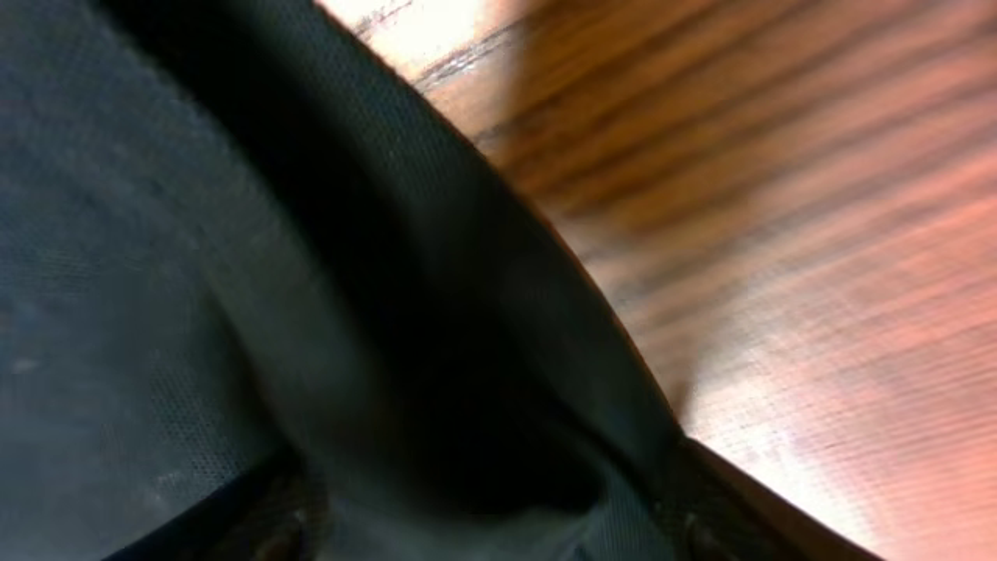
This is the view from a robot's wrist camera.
The lateral move that lines the hand up with the garment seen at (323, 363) is 27 mm to the left.
In end-effector coordinates, the vertical delta from the gripper's pointing axis to the garment is 25 mm up.
